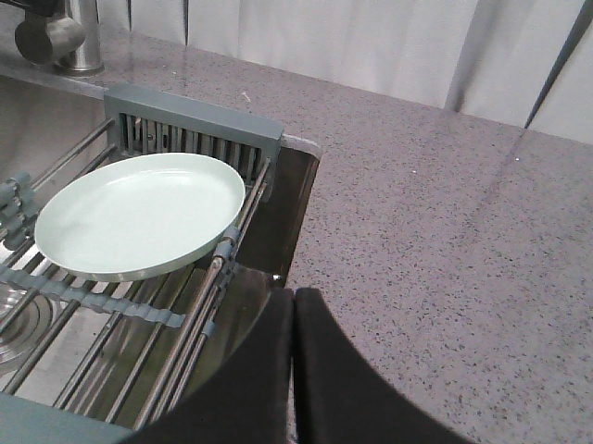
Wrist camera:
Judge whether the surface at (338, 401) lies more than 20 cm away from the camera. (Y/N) N
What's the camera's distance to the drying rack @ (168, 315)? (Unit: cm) 36.7
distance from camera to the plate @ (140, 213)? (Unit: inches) 17.3
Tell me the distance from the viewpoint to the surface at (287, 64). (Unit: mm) 637
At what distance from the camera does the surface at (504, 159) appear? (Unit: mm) 542
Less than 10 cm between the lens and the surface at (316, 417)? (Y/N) Y
